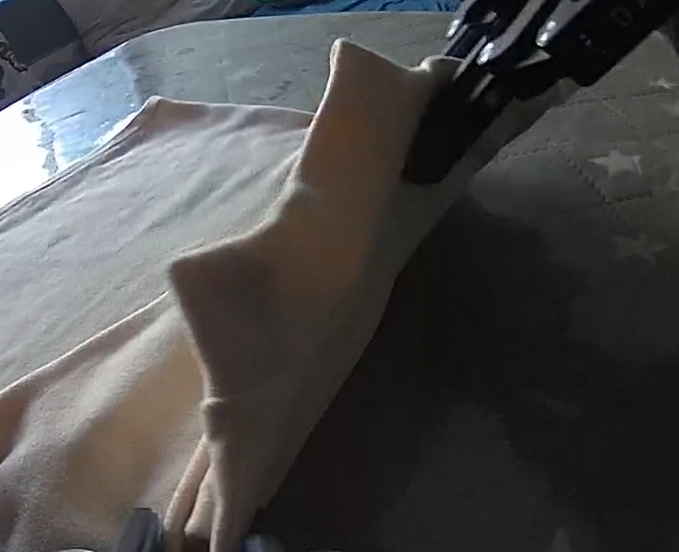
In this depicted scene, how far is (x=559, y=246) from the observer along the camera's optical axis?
258mm

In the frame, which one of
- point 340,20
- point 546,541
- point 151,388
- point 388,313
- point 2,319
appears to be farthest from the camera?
point 340,20

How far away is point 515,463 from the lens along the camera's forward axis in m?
0.179

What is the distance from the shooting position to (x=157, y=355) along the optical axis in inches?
8.00

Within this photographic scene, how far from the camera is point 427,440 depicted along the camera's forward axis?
19.1 cm

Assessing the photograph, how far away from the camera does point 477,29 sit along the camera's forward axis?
8.87 inches

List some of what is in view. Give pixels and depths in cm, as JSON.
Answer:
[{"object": "table", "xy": [619, 260], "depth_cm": 24.4}]

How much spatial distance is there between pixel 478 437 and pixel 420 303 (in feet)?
0.214

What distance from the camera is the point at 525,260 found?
0.254 m

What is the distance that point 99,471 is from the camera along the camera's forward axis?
0.564 feet

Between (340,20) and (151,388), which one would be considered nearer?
(151,388)

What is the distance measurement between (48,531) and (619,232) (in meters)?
0.226

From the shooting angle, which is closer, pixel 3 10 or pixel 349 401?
pixel 349 401

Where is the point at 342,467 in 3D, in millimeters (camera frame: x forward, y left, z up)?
(187, -2, -52)

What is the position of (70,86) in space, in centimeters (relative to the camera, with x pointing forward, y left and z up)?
(64.7, 26.2, 19.7)

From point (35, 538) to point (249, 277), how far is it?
0.285 feet

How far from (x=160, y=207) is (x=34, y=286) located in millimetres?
74

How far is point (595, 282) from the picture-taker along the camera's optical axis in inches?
9.29
